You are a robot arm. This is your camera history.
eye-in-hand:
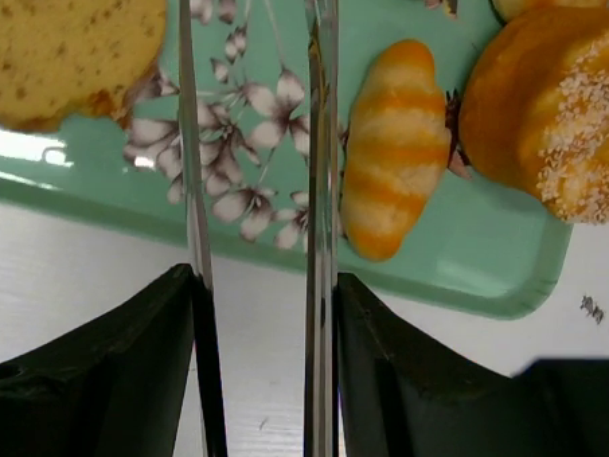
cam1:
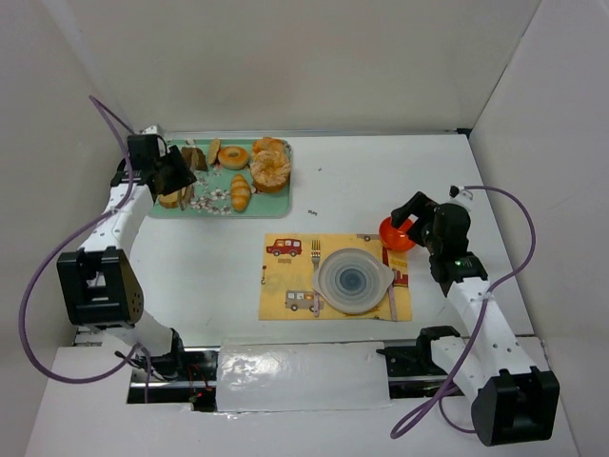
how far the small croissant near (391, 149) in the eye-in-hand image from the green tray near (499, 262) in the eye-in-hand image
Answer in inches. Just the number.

5.4

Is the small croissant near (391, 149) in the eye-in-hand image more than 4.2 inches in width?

no

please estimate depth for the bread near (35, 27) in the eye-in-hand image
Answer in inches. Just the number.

9.4

